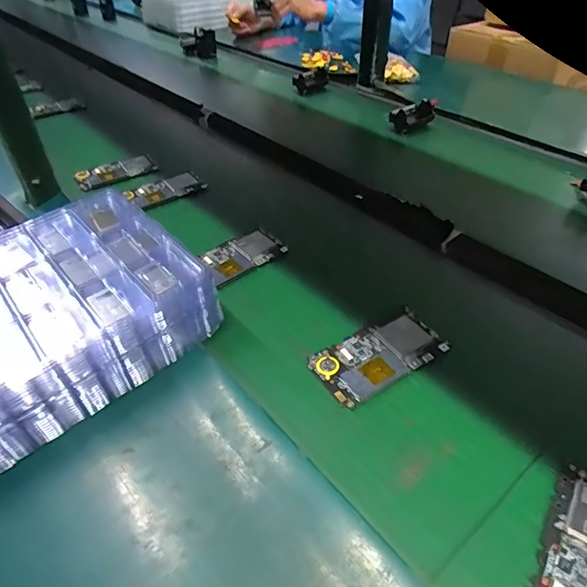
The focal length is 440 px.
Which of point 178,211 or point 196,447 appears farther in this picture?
point 178,211

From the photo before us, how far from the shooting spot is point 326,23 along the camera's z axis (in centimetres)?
119.5

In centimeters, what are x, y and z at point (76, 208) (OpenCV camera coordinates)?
(-23.6, -9.3, 48.4)

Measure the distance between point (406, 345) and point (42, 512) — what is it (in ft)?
1.06

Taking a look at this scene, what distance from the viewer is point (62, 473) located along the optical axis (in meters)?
0.35

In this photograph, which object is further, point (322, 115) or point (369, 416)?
point (322, 115)

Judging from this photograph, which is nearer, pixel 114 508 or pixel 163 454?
pixel 114 508

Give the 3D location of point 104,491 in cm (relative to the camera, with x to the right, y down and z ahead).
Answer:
(-14.1, 14.7, 33.0)

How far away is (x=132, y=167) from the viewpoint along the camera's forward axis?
705mm

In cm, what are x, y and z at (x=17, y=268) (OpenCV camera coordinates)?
(-26.2, -2.4, 42.0)

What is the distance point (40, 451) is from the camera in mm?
356

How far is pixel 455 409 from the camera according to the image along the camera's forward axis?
1.195 ft

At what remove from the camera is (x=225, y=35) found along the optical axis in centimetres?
126.0

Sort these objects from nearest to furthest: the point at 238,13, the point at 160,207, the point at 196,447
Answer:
the point at 196,447, the point at 160,207, the point at 238,13

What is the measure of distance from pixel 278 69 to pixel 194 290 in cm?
123.1

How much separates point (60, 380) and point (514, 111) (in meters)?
1.34

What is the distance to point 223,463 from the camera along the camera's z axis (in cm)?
33.7

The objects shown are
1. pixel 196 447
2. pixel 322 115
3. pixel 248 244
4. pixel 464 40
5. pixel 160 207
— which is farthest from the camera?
pixel 464 40

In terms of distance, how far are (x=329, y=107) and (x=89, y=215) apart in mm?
665

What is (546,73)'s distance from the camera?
1.04 metres

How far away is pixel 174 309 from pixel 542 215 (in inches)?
21.16

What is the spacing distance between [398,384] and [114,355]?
242 mm

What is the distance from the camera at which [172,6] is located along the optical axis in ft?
4.28
